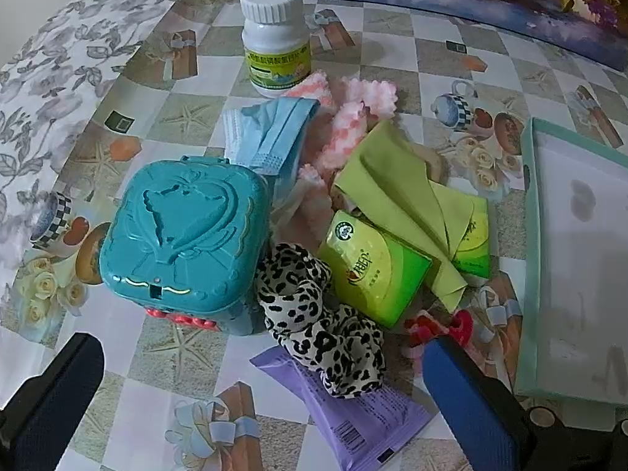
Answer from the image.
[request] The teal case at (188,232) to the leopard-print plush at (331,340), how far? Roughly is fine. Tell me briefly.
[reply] Somewhere around 0.09 meters.
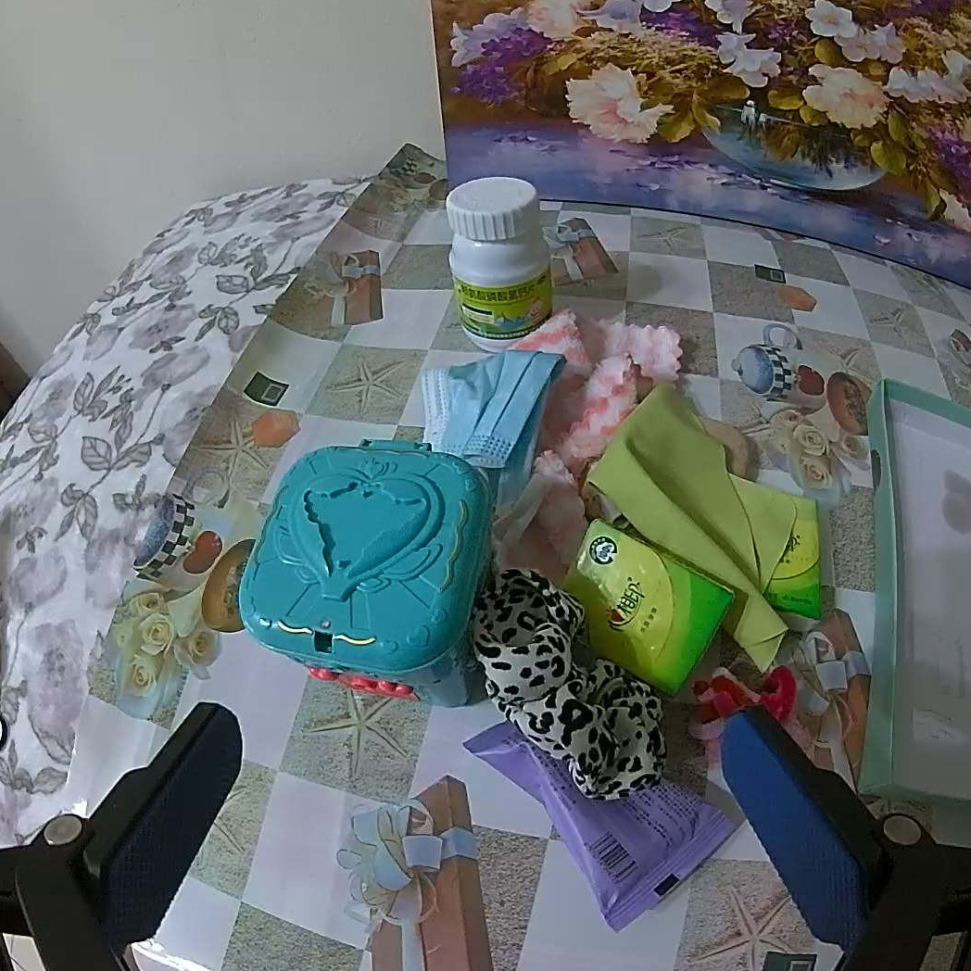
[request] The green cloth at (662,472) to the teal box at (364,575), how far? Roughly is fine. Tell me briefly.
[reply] Somewhere around 0.14 meters.
